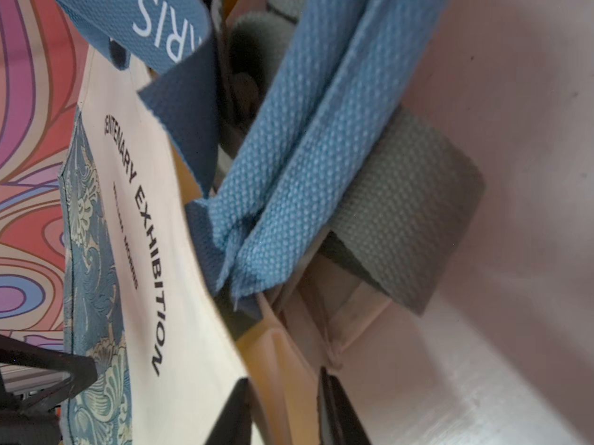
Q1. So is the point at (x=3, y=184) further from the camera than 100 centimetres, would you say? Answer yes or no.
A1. No.

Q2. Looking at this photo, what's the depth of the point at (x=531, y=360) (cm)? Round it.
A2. 10

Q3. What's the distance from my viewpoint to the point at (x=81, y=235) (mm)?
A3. 315

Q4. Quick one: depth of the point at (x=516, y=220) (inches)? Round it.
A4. 4

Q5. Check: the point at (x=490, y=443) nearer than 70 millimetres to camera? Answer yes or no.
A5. No.

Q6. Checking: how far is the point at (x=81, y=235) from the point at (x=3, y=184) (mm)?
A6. 209

